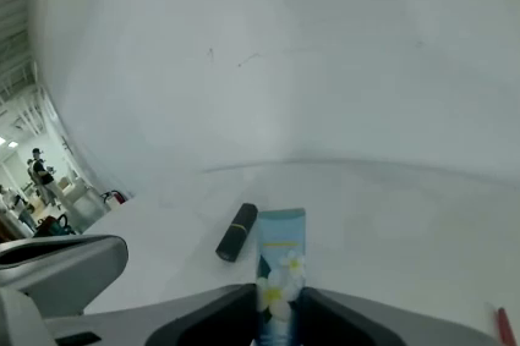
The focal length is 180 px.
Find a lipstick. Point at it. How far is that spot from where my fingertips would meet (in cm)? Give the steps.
Where the fingertips would meet: pixel (269, 278), depth ≈ 10.7 cm
Lipstick: pixel (236, 231), depth ≈ 20.4 cm
Ahead = object depth − fingertip depth = 20.4 − 10.7 = 9.7 cm
Right of the fingertips ≈ -4.3 cm
Down from the fingertips ≈ -0.8 cm
Total distance = √(ahead² + right² + down²) = √(9.7² + (-4.3)² + (-0.8)²) = 10.6 cm
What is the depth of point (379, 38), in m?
0.17
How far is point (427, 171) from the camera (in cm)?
22.7
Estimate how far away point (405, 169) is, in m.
0.24
